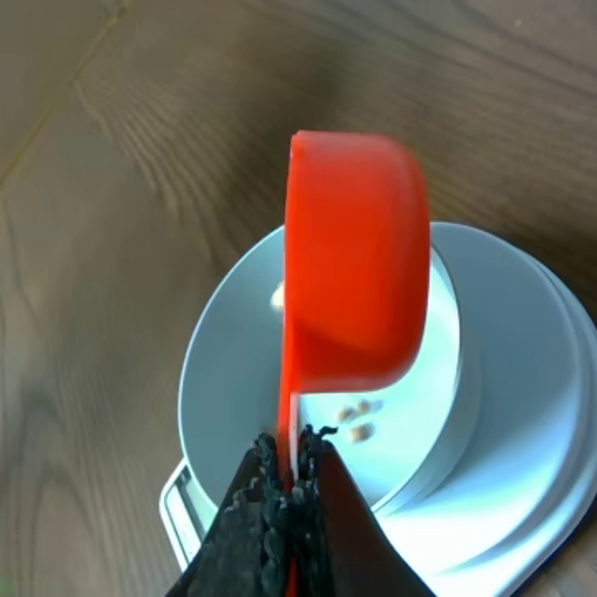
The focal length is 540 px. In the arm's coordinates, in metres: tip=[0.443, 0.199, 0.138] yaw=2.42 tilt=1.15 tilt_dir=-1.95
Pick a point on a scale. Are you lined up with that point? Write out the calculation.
Scale: pixel (481, 531)
Spot straight below the gripper: (498, 572)
Gap right in the picture ≈ 0.001 m
Gap up in the picture ≈ 0.011 m
Picture right, in the arm's axes = (cos(yaw), sin(yaw)) = (cos(2.42), sin(2.42)) = (-0.751, 0.661)
Picture up, in the arm's axes = (-sin(yaw), cos(yaw)) = (-0.661, -0.751)
Move = gap right · picture right + gap up · picture up = 0.001 · (-0.751, 0.661) + 0.011 · (-0.661, -0.751) = (-0.008, -0.008) m
New position = tip + move = (0.443, 0.199) + (-0.008, -0.008) = (0.435, 0.191) m
Distance to move = √((-0.008)² + (-0.008)²) = 0.011 m
Lined up (within 0.02 m)? 0.011 < 0.02, so yes
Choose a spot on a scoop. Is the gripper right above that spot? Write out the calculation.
Scoop: pixel (355, 218)
Spot straight below the gripper: (498, 572)
Gap right in the picture ≈ 0.024 m (measured parallel to the ground, though from here the point appears left of the landing spot)
Gap up in the picture ≈ 0.047 m
Picture right, in the arm's axes = (cos(yaw), sin(yaw)) = (cos(2.42), sin(2.42)) = (-0.751, 0.661)
Picture up, in the arm's axes = (-sin(yaw), cos(yaw)) = (-0.661, -0.751)
Move = gap right · picture right + gap up · picture up = 0.024 · (-0.751, 0.661) + 0.047 · (-0.661, -0.751) = (-0.049, -0.019) m
New position = tip + move = (0.443, 0.199) + (-0.049, -0.019) = (0.394, 0.180) m
Distance to move = √((-0.049)² + (-0.019)²) = 0.053 m
Lined up (within 0.02 m)? 0.053 ≥ 0.02, so no
